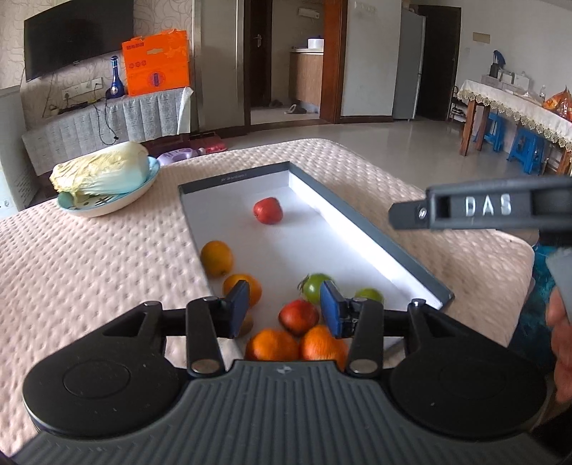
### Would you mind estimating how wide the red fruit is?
3.3 centimetres.

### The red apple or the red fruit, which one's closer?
The red apple.

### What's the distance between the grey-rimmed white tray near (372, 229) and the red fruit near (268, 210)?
12.4 centimetres.

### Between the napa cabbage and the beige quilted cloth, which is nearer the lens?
The beige quilted cloth.

